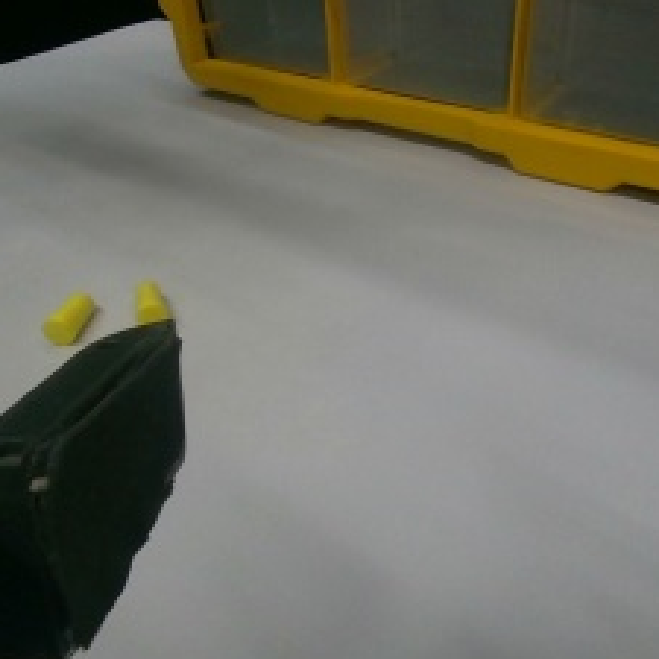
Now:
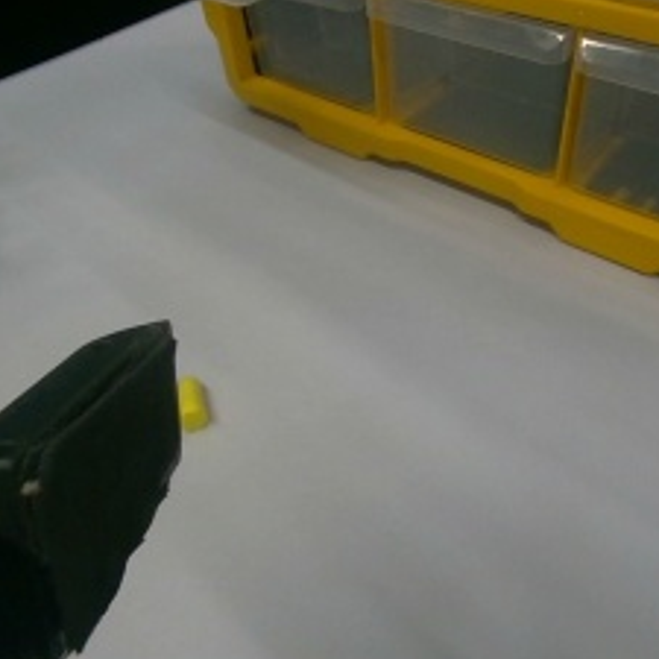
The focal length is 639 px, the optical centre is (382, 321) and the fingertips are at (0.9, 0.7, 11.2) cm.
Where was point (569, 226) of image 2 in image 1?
[525, 155]
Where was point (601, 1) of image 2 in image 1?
out of view
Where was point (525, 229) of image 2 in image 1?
[482, 168]
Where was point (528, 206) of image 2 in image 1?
[484, 142]
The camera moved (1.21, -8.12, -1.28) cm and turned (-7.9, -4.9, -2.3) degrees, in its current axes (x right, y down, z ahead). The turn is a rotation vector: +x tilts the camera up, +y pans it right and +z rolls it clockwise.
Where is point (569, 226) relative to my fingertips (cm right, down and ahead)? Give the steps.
Same point in image 1: (525, 155)
Lens distortion: small
With the camera's turn undone = (525, 155) rotated by (7.9, 4.9, 2.3) degrees = (601, 59)
Parallax in y = 59 - 226 = -167 px
Pixels from centre = 59 - 321 = -262 px
Depth = (focal length × move down - pixels from centre × move ahead) / parallax = (639 × (-8.12) - (-262) × (-1.28)) / (-167) = (-5188.68 - 335.36) / (-167) = -5524.04 / (-167) = 33.1 cm
Right of the camera = (x - centre x) × depth / focal length = (569 - 382) × 33.1 / 639 = 9.7 cm
Down from the camera = (y - centre y) × depth / focal length = (226 - 321) × 33.1 / 639 = -4.9 cm
From the fingertips = (right, down, depth) - fingertips = (9.7, -4.9, 33.1) - (0.9, 0.7, 11.2) = (8.8, -5.6, 21.9) cm
If I closed now, would that point be between the fingertips? no
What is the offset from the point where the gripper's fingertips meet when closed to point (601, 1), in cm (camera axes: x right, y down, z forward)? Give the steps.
Same point in image 1: out of view, so can't triangulate
Depth ≈ 26.0 cm
Right of the camera = (x - centre x) × depth / focal length = (601 - 382) × 26.0 / 639 = 8.9 cm
Down from the camera = (y - centre y) × depth / focal length = (1 - 321) × 26.0 / 639 = -13.0 cm
From the fingertips = (right, down, depth) - fingertips = (8.9, -13.0, 26.0) - (0.9, 0.7, 11.2) = (8.0, -13.7, 14.8) cm
If I closed now, would that point be between the fingertips? no
